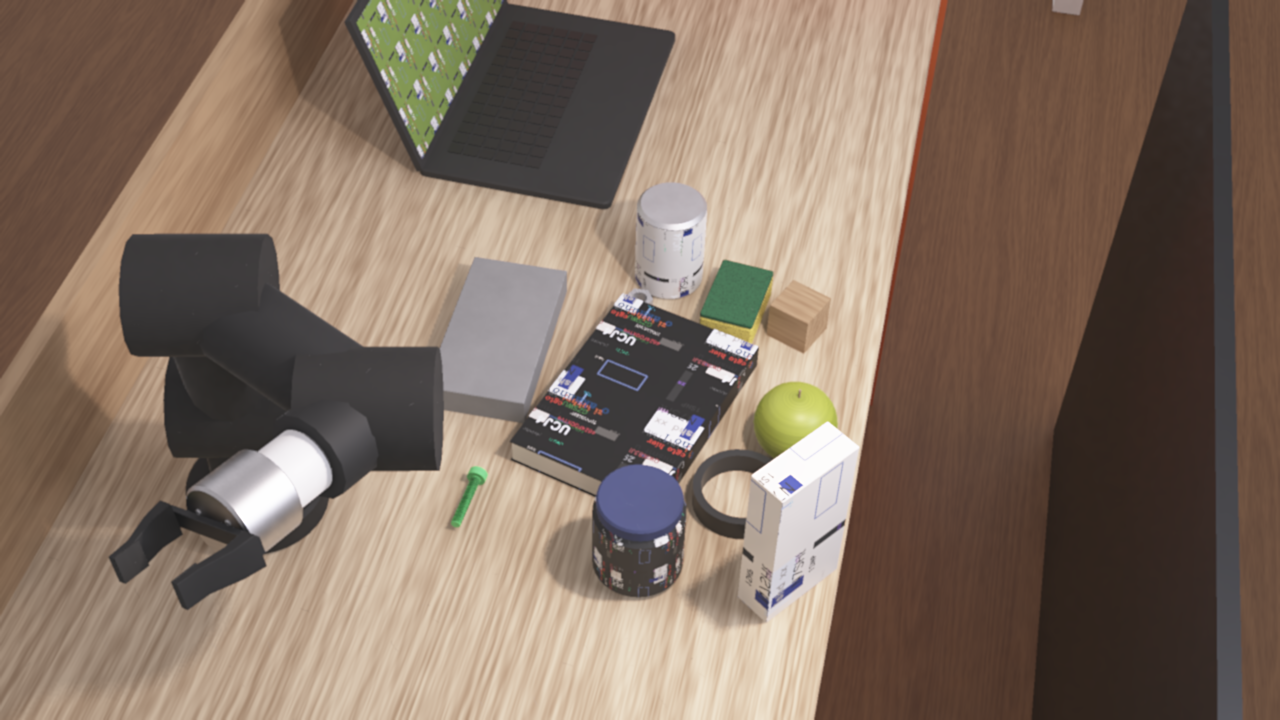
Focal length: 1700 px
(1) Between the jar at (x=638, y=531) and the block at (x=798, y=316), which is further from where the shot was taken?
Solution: the block
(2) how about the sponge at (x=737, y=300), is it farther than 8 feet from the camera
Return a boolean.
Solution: false
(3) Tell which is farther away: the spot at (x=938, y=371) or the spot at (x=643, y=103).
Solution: the spot at (x=938, y=371)
